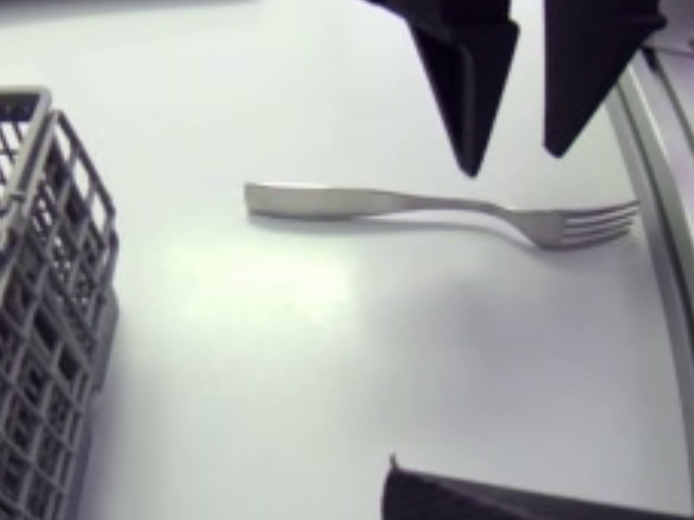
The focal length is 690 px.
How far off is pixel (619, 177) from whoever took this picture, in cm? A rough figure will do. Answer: approx. 36 centimeters
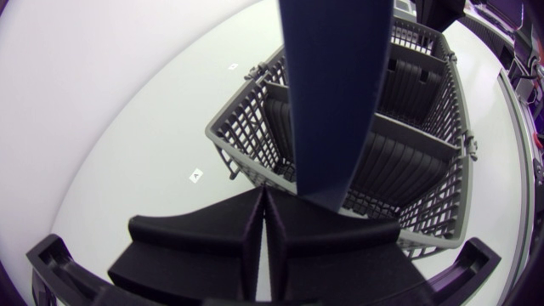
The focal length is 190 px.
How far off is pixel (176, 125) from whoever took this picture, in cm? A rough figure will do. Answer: approx. 31 centimeters
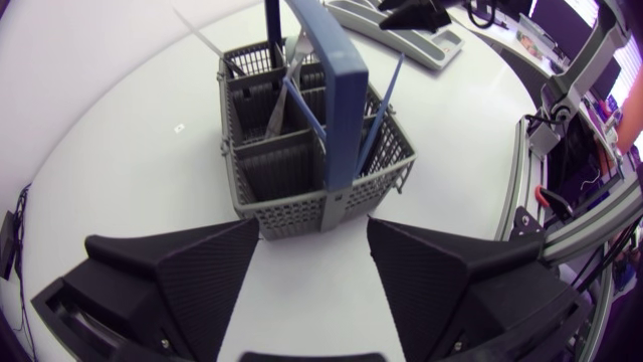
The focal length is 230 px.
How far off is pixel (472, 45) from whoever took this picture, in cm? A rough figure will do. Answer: approx. 57 centimeters
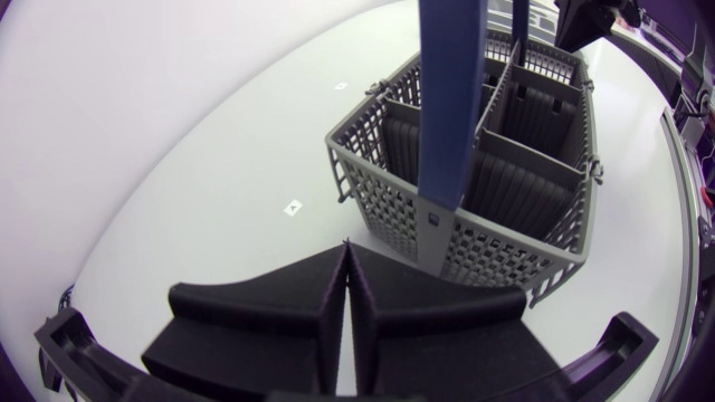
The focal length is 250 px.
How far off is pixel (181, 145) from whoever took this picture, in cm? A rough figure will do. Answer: approx. 45 centimeters
